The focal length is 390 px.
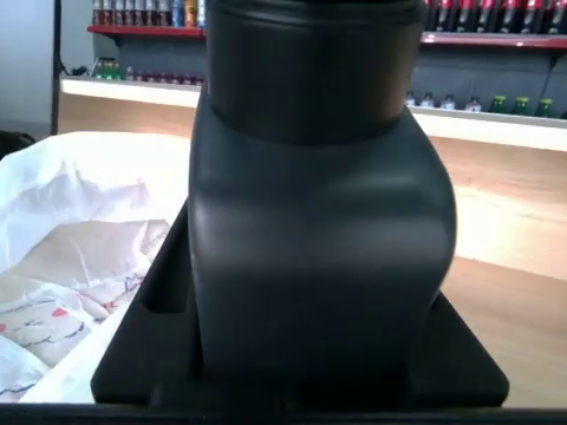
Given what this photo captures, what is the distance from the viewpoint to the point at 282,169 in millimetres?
63

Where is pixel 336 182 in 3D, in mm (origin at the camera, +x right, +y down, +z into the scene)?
(8, -5, 62)

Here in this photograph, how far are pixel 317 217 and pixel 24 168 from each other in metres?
0.395

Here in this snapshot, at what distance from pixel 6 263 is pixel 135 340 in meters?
0.363

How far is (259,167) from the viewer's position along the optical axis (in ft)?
0.206

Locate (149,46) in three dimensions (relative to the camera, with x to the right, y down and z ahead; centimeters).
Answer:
(-79.9, -99.1, 224.0)

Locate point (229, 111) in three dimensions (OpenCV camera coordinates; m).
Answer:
(-0.009, -0.017, 0.066)

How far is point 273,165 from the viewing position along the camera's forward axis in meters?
0.063

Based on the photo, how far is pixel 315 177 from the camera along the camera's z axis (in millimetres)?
62

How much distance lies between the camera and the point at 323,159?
2.52 inches

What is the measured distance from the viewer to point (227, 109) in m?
0.067

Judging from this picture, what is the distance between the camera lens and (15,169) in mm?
351

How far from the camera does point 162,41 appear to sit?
7.271 feet

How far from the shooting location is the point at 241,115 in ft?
0.215
